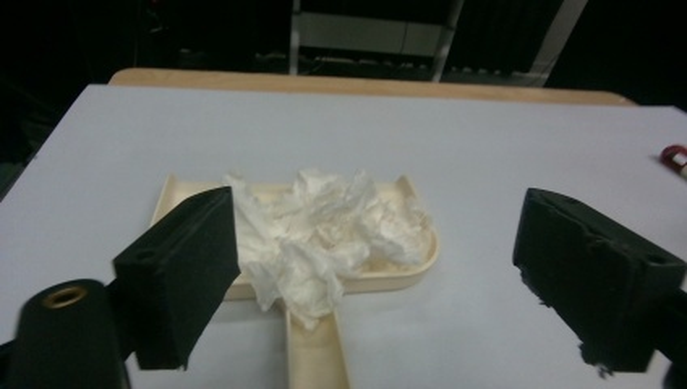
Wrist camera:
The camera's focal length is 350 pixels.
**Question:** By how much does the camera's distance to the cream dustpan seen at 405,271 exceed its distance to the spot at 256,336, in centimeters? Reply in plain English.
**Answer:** The front-to-back separation from the spot at 256,336 back to the cream dustpan seen at 405,271 is 3.6 cm.

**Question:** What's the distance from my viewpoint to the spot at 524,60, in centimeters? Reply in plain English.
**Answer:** The depth at the spot at 524,60 is 225.0 cm.

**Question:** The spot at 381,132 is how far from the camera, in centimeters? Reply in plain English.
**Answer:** The spot at 381,132 sits 35.6 cm from the camera.

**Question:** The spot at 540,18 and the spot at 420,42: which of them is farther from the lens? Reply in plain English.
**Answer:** Between the spot at 420,42 and the spot at 540,18, the one that lies farther from the camera is the spot at 540,18.

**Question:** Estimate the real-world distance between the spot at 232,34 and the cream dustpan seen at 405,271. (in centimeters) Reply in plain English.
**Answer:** Taking depth into account, the spot at 232,34 and the cream dustpan seen at 405,271 are 167.1 cm apart.

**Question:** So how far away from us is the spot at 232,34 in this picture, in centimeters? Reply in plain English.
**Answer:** The spot at 232,34 is at a depth of 159.4 cm.

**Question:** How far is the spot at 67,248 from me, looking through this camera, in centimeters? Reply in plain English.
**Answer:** The depth of the spot at 67,248 is 20.3 cm.

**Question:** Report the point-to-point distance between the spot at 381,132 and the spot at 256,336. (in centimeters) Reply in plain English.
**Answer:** The straight-line distance between the spot at 381,132 and the spot at 256,336 is 23.8 cm.

